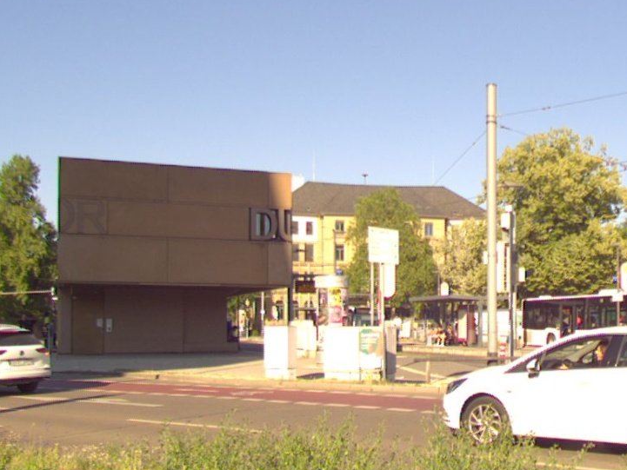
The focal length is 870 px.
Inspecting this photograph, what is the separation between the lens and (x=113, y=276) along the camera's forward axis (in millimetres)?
35127

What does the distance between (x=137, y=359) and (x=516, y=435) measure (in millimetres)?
28841

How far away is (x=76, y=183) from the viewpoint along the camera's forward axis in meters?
35.1

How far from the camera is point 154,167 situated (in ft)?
118

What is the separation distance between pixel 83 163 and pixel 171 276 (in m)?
5.34

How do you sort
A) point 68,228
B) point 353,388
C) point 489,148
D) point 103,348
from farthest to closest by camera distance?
point 103,348 → point 68,228 → point 489,148 → point 353,388

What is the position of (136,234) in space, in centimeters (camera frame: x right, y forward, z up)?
(-681, 3552, -2)

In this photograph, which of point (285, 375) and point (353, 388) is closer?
point (353, 388)

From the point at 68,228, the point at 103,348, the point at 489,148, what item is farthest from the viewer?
the point at 103,348

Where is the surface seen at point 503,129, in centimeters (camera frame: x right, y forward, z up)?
(474, 2136, 256)

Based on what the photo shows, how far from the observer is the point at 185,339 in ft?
130

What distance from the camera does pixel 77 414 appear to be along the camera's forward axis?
15.2m

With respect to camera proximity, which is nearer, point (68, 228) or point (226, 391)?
point (226, 391)

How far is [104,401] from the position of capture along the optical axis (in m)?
17.4

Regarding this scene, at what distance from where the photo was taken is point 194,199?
3624cm

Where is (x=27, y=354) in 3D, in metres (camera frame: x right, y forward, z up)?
(-5.64, 18.17, -2.34)

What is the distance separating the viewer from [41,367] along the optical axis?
18.4 meters

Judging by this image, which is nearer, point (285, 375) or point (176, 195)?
point (285, 375)

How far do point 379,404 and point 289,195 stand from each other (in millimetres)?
22408

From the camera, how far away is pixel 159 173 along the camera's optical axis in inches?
1418

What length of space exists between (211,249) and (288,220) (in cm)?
352

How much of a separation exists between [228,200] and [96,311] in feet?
24.6

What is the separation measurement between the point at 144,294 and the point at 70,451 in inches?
1111
